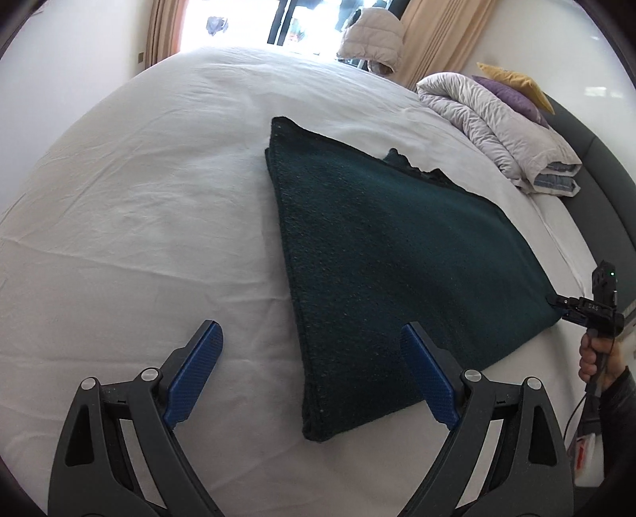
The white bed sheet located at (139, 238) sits 140 mm from the camera.
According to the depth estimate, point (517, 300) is 241 mm from the camera.
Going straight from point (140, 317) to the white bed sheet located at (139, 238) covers 59 mm.
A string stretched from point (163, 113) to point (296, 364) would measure 328 mm.
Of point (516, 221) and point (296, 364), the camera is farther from point (516, 221).
